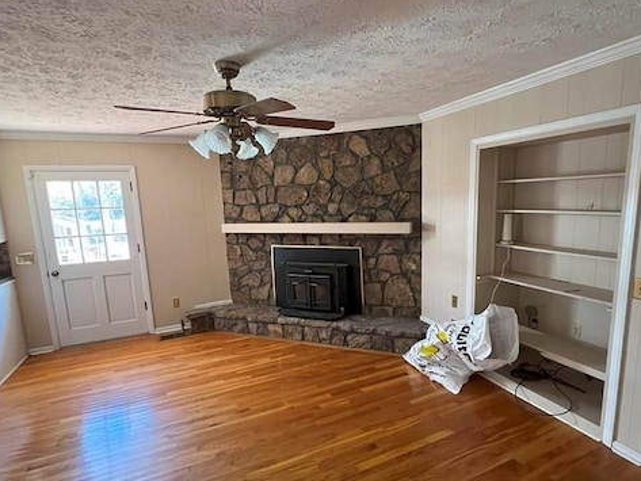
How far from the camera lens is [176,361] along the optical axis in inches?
148

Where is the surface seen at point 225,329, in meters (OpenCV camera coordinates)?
(-1.18, 1.13, 4.56)

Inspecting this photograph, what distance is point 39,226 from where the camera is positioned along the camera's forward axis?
4.07 m

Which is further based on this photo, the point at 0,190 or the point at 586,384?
the point at 0,190

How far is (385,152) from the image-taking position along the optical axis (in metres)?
3.92

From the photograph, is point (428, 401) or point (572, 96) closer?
point (572, 96)

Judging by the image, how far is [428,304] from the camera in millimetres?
3821

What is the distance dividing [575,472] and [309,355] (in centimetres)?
237

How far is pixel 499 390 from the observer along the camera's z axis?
288cm

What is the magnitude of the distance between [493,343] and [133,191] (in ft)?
13.5

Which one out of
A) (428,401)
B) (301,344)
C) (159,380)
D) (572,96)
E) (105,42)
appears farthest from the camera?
(301,344)

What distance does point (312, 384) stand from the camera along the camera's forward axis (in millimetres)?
3150

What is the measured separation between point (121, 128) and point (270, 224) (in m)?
1.81

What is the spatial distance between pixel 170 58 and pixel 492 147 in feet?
7.96

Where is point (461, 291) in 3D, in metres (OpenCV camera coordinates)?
(1.32, 0.49, 3.34)

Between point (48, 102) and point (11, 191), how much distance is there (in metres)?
1.70

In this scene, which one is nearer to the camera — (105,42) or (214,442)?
(105,42)

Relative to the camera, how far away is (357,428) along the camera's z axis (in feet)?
8.20

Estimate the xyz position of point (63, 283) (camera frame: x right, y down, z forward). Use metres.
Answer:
(-2.88, 0.50, 4.19)

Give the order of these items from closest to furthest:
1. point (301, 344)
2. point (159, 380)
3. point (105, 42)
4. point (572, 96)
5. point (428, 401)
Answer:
point (105, 42)
point (572, 96)
point (428, 401)
point (159, 380)
point (301, 344)

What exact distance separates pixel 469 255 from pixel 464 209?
42 cm

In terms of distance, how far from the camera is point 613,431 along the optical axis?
213cm

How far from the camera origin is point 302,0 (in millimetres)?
1480
